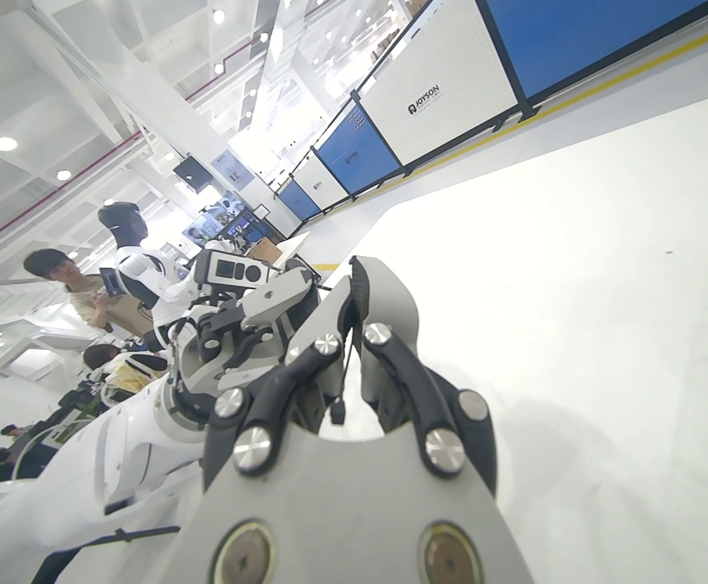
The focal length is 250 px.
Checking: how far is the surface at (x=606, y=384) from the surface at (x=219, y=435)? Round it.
23 cm
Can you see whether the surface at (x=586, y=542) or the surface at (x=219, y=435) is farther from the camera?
The surface at (x=586, y=542)
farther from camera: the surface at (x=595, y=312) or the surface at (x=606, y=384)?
The surface at (x=595, y=312)
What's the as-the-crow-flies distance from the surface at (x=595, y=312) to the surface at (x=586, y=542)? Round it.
15 cm
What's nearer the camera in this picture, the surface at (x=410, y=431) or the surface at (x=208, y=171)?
The surface at (x=410, y=431)
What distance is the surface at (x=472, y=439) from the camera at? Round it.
6 cm
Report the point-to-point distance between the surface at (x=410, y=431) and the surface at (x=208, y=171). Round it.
458 cm
